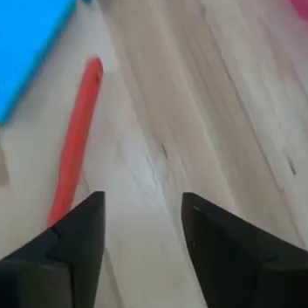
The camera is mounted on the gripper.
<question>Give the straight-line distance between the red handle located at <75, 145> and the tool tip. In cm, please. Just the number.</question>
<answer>8.4</answer>
